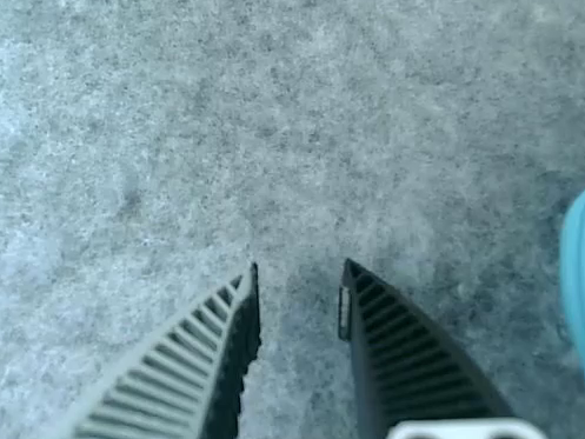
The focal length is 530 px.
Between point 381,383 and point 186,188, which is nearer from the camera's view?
point 381,383

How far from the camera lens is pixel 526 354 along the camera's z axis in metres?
0.147

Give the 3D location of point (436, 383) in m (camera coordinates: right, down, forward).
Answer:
(0.023, 0.026, 0.085)

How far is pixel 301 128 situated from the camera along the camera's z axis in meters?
0.167

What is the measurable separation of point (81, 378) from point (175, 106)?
0.086 metres

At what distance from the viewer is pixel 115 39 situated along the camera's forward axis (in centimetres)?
17.7

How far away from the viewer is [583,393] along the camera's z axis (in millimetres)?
144

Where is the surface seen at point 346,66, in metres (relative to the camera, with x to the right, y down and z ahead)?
(0.017, -0.049, 0.168)

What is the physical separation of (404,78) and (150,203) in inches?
3.48

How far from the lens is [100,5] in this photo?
0.588ft

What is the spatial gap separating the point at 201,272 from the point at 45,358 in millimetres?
52

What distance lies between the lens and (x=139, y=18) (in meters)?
0.177

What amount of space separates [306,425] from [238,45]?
0.389 feet

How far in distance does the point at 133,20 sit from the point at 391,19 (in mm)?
84

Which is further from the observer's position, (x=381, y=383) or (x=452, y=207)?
(x=452, y=207)

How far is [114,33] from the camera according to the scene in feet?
0.581

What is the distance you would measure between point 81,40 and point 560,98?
0.153m

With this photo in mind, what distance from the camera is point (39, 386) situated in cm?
16.0

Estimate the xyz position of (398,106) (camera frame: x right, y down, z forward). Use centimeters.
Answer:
(3.3, -3.5, 16.5)

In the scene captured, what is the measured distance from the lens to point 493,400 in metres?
0.080
